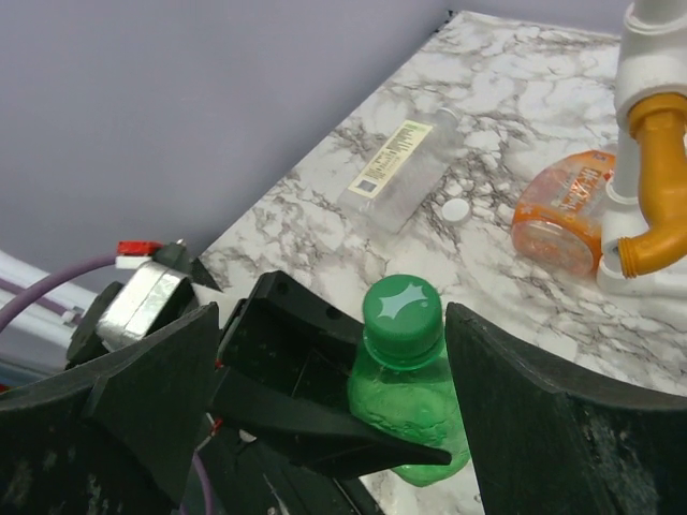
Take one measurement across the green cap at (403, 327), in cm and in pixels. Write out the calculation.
Physical size ~ 3.5 cm
Edges: (403, 275), (403, 368)
Size in the image = 368 - 275 = 93 px
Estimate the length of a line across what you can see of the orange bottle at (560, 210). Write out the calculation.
Physical size ~ 13.6 cm
Edges: (552, 265), (569, 156)
Size in the image = sqrt((569 - 552)**2 + (265 - 156)**2) = 110 px
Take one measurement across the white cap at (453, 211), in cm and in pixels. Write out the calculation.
Physical size ~ 4.0 cm
Edges: (441, 211), (470, 211)
Size in the image = 470 - 441 = 29 px
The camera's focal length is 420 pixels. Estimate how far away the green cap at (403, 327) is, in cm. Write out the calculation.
Distance from the camera = focal length * physical size / size in the image = 420 * 3.5 / 93 = 15.8 cm
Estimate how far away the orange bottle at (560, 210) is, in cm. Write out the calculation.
Distance from the camera = focal length * physical size / size in the image = 420 * 13.6 / 110 = 51.9 cm
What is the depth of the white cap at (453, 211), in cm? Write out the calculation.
Distance from the camera = focal length * physical size / size in the image = 420 * 4.0 / 29 = 57.9 cm
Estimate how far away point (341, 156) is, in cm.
75.2
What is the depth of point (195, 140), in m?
0.690
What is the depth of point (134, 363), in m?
0.092
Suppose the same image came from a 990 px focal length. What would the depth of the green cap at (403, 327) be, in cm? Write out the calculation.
Distance from the camera = focal length * physical size / size in the image = 990 * 3.5 / 93 = 37.3 cm
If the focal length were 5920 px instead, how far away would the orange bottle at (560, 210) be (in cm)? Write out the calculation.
Distance from the camera = focal length * physical size / size in the image = 5920 * 13.6 / 110 = 731.9 cm
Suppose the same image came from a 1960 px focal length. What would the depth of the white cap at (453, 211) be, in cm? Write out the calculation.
Distance from the camera = focal length * physical size / size in the image = 1960 * 4.0 / 29 = 270.3 cm
